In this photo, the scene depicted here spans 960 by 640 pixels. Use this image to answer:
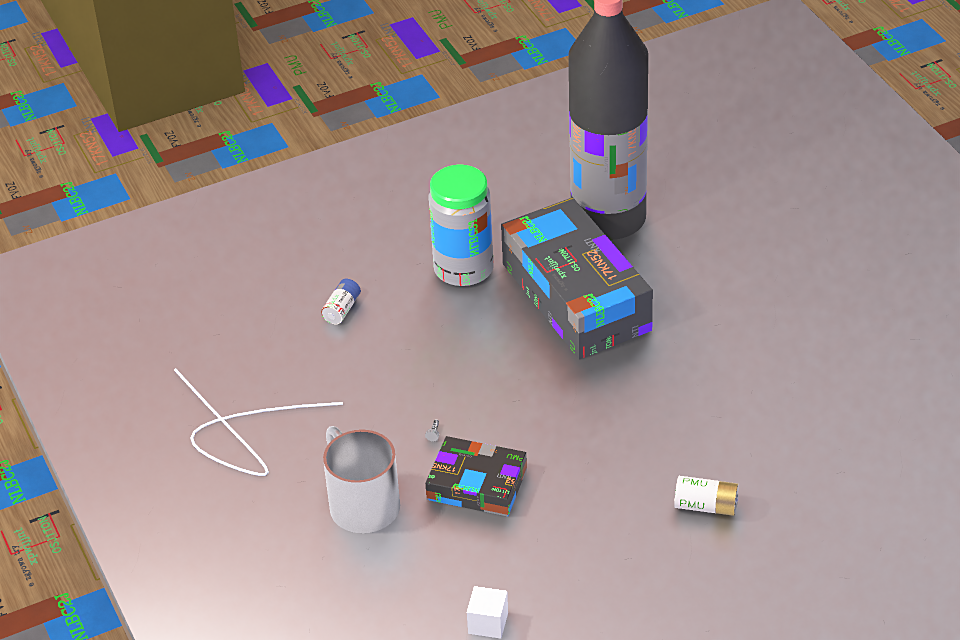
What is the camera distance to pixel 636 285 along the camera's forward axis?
7.941 feet

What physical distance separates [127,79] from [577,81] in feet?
6.017

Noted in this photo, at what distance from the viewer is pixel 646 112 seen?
2.482 meters

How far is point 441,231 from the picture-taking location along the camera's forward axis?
246.9 cm

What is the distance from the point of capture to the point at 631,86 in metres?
2.427

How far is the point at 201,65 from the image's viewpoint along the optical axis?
4151 millimetres

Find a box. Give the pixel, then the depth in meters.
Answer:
(476, 476), 2.275 meters

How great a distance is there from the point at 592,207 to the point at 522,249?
120 mm

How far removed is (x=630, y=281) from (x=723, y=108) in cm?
40.6

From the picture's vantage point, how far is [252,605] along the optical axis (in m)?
2.199

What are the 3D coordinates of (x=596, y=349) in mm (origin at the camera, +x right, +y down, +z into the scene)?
(127, 32, 2432)

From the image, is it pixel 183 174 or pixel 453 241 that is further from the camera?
pixel 183 174

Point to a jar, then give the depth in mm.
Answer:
[461,225], 2453 mm

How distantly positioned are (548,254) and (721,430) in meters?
0.286

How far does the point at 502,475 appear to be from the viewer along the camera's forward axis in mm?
2274

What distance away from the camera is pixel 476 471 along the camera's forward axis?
7.479 feet

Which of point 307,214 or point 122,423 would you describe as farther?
point 307,214

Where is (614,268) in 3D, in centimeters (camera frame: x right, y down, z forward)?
(14.8, -5.7, 244.2)

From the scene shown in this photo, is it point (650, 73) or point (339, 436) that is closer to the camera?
point (339, 436)
